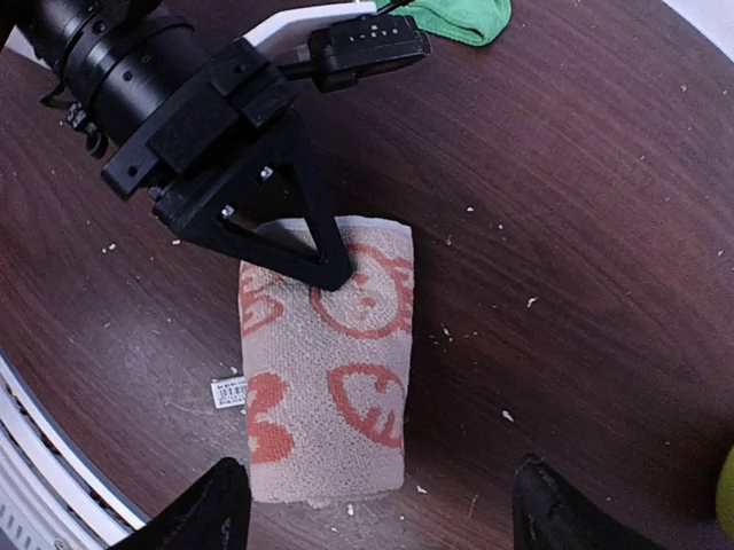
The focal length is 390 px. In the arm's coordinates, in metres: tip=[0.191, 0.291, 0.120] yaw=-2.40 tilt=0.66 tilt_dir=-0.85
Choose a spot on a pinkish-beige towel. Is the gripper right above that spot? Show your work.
Pinkish-beige towel: at (325, 354)
Going straight down, the gripper lands at: (377, 442)
Offset right in the picture ≈ -0.021 m
Offset up in the picture ≈ 0.037 m
Picture right, in the arm's axes = (cos(yaw), sin(yaw)) = (cos(-2.40), sin(-2.40)) = (-0.737, -0.675)
Picture up, in the arm's axes = (-sin(yaw), cos(yaw)) = (0.675, -0.737)
Move = offset right * picture right + offset up * picture up = -0.021 * (-0.737, -0.675) + 0.037 * (0.675, -0.737) = (0.040, -0.013) m
Target = tip + move = (0.191, 0.291) + (0.040, -0.013) = (0.231, 0.278) m
Length of the move = sqrt(0.040^2 + (-0.013)^2) = 0.042 m
Lined up (within 0.02 m)? 0.042 >= 0.02, so no
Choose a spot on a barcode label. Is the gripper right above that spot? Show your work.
Barcode label: at (231, 392)
Going straight down, the gripper lands at: (377, 442)
Offset right in the picture ≈ -0.081 m
Offset up in the picture ≈ 0.016 m
Picture right, in the arm's axes = (cos(yaw), sin(yaw)) = (cos(-2.40), sin(-2.40)) = (-0.737, -0.675)
Picture up, in the arm's axes = (-sin(yaw), cos(yaw)) = (0.675, -0.737)
Move = offset right * picture right + offset up * picture up = -0.081 * (-0.737, -0.675) + 0.016 * (0.675, -0.737) = (0.070, 0.043) m
Target = tip + move = (0.191, 0.291) + (0.070, 0.043) = (0.261, 0.334) m
Length of the move = sqrt(0.070^2 + 0.043^2) = 0.082 m
Lined up (within 0.02 m)? 0.082 >= 0.02, so no
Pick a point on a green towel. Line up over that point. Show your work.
Green towel: at (470, 22)
Going straight down, the gripper lands at: (377, 442)
Offset right in the picture ≈ 0.080 m
Offset up in the picture ≈ 0.280 m
Picture right, in the arm's axes = (cos(yaw), sin(yaw)) = (cos(-2.40), sin(-2.40)) = (-0.737, -0.675)
Picture up, in the arm's axes = (-sin(yaw), cos(yaw)) = (0.675, -0.737)
Move = offset right * picture right + offset up * picture up = 0.080 * (-0.737, -0.675) + 0.280 * (0.675, -0.737) = (0.130, -0.260) m
Target = tip + move = (0.191, 0.291) + (0.130, -0.260) = (0.321, 0.031) m
Length of the move = sqrt(0.130^2 + (-0.260)^2) = 0.291 m
Lined up before the move (within 0.02 m)? 0.291 >= 0.02, so no
